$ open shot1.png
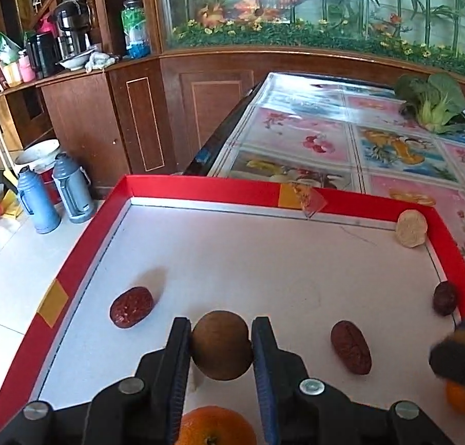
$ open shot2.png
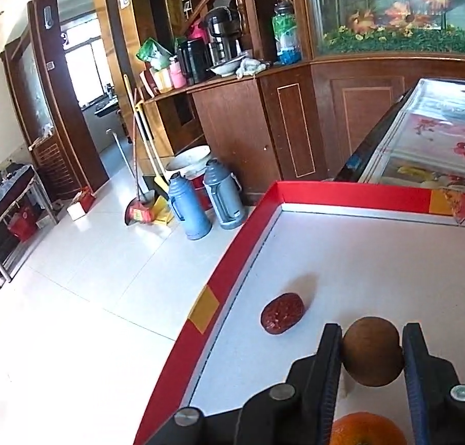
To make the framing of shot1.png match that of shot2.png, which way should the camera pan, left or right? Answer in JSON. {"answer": "left"}
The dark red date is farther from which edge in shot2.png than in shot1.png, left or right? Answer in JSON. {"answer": "left"}
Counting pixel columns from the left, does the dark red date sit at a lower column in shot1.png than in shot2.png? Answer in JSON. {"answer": "yes"}
